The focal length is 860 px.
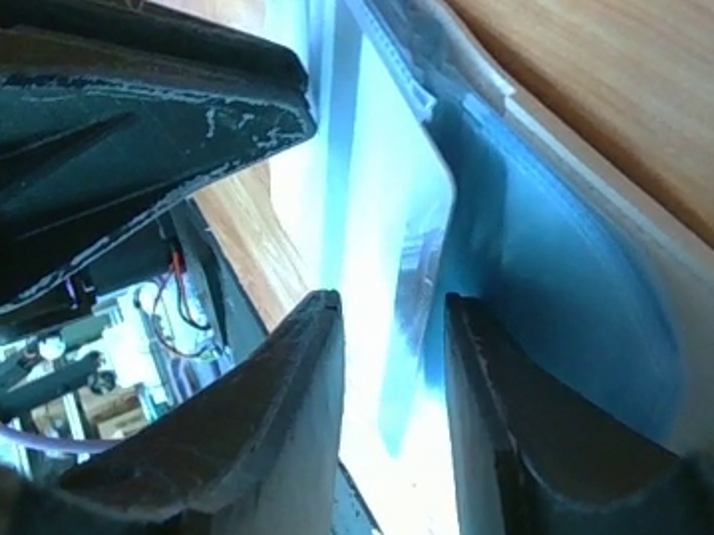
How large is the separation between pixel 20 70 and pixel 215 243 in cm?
34.5

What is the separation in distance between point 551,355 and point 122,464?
2.76 inches

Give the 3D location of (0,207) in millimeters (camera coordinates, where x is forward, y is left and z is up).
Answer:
(174, 71, 12)

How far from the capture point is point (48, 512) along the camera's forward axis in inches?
1.50

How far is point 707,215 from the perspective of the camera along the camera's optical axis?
0.092 meters

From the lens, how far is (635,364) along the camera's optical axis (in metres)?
0.110

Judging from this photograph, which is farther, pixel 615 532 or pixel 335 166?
pixel 335 166

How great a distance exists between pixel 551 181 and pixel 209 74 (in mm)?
77

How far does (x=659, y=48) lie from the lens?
0.293ft

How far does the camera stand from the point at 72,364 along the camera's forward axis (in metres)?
1.569

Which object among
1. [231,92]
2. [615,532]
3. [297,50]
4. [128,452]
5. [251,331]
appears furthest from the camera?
[251,331]

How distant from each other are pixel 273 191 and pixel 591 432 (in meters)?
0.221

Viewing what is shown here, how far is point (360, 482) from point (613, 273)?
0.246m

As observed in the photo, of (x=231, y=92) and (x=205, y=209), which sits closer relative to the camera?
(x=231, y=92)

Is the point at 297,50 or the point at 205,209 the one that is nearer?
the point at 297,50

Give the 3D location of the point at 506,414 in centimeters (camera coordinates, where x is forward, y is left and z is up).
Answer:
(8.9, -1.6, -1.5)

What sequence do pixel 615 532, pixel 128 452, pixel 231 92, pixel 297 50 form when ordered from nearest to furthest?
pixel 615 532 → pixel 128 452 → pixel 231 92 → pixel 297 50

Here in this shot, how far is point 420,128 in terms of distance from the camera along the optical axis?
13.2 cm

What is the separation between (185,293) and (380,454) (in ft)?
1.057

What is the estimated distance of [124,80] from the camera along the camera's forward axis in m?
0.152

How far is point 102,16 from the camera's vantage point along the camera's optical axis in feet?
0.529

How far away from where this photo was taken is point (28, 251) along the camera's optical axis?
7.09 inches

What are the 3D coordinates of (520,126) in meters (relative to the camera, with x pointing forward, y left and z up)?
(0.114, -0.022, 0.019)
